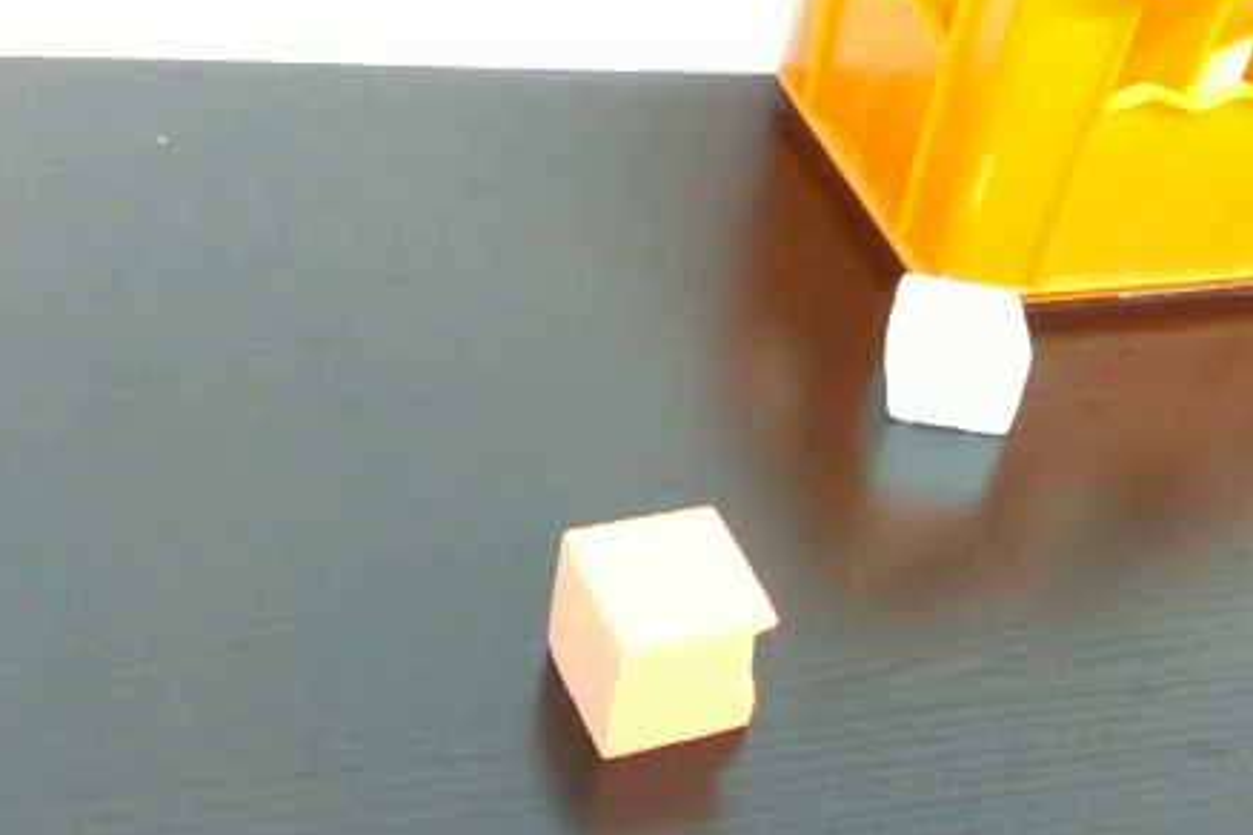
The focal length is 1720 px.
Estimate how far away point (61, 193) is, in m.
0.51
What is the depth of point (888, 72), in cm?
55.7
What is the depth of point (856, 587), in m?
0.45
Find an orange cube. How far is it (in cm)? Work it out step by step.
Position in the image: (662, 607)
Opposite edges: (636, 518), (687, 738)
Size in pixels = sqrt((687 - 636)**2 + (738 - 518)**2) = 226 px
Physical size ~ 5.2 cm
Distance from the camera = focal length * physical size / size in pixels = 1720 * 5.2 / 226 = 39.6 cm
